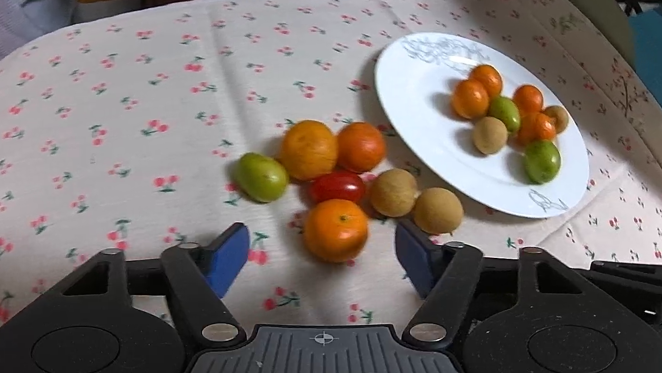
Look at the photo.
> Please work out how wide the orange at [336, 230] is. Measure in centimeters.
3.2cm
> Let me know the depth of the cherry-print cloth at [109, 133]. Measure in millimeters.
207mm
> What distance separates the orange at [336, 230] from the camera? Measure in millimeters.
169mm
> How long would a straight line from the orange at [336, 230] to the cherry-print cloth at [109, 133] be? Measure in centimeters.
16.3cm
